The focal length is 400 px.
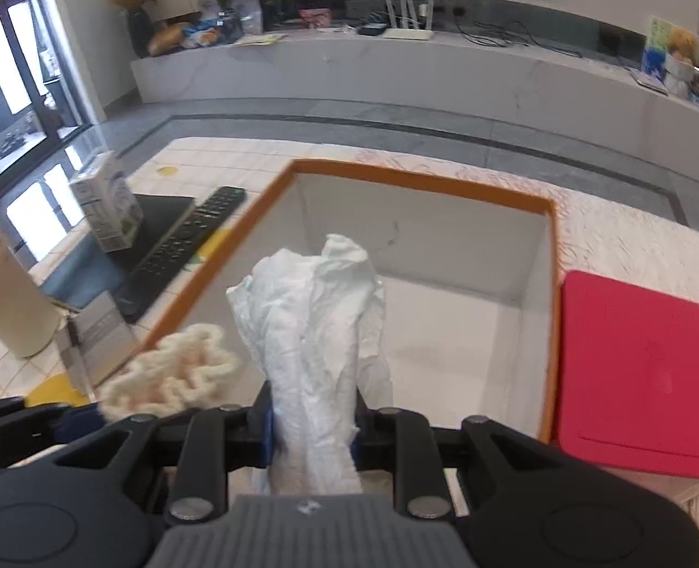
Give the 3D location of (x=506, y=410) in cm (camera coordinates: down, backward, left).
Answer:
(9.4, -28.1, -12.1)

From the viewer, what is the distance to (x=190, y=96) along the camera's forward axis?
1.998m

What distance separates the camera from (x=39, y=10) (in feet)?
4.864

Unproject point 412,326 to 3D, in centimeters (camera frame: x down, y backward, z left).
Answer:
(3.6, -34.4, -5.4)

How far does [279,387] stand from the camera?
100 mm

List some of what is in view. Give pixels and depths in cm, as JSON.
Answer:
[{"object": "tissue", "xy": [317, 319], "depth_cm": 10.5}, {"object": "whole red lid", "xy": [639, 374], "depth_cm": 16.9}]

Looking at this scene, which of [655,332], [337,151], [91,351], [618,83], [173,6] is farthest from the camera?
[173,6]

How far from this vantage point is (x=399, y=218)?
0.335 m

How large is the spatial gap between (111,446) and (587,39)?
77.76 inches

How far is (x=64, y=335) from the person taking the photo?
332 millimetres

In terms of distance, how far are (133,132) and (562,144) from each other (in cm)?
206.9

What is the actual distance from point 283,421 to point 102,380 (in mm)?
307

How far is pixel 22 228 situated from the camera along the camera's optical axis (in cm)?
146.8

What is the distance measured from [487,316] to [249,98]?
194.8 cm

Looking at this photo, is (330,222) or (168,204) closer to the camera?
(330,222)

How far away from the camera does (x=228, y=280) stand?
273mm

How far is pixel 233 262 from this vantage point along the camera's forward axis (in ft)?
0.904

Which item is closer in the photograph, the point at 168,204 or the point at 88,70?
the point at 168,204
